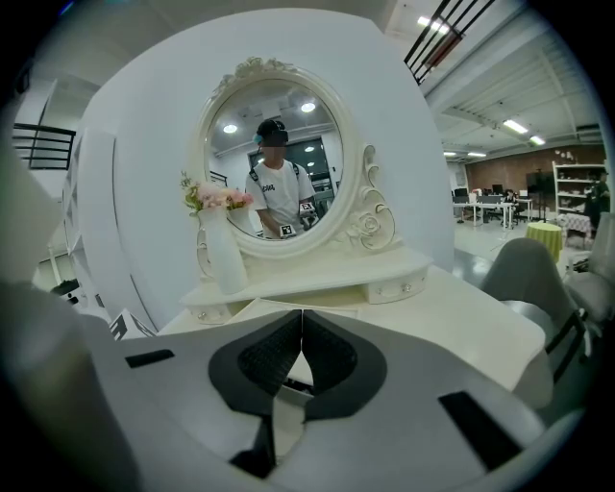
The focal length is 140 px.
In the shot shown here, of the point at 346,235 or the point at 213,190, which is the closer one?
the point at 213,190

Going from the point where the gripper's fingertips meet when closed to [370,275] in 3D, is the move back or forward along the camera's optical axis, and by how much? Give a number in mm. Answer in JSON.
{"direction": "forward", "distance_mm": 209}

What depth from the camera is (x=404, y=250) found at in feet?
1.315

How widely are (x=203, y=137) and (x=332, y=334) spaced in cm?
62.2

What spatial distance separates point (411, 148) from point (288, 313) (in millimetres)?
572

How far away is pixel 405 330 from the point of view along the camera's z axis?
9.22 inches

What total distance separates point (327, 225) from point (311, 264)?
0.127 metres

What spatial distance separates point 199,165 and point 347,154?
1.572 ft

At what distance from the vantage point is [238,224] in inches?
17.38

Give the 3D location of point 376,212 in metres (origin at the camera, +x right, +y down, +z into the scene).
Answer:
(0.200, -0.087, 0.393)

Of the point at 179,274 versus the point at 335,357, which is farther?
the point at 179,274

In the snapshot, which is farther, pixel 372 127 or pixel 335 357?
pixel 372 127

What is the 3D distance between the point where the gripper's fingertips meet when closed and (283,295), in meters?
0.290

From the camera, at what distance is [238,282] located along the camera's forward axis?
370 millimetres

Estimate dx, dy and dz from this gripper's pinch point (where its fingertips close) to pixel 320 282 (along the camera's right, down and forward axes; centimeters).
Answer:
(3.9, 4.2, 23.5)

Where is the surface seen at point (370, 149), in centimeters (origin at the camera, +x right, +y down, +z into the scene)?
(18.1, -26.8, 35.5)

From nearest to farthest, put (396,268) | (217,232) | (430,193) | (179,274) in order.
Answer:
1. (396,268)
2. (217,232)
3. (430,193)
4. (179,274)

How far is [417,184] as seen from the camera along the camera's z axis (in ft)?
1.270

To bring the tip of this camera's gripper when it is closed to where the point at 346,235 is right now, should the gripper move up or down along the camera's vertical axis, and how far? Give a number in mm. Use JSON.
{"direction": "up", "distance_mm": 73}

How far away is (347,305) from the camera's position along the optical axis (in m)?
0.358

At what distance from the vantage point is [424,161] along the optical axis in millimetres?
375

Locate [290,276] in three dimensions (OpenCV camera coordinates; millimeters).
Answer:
(-48, 97, 411)

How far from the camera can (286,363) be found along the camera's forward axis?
8.2 centimetres

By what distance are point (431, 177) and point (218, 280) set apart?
760 mm

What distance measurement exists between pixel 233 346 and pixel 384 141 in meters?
0.541

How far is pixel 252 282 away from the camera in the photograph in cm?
40.7

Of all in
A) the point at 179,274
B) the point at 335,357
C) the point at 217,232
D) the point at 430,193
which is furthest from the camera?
the point at 179,274
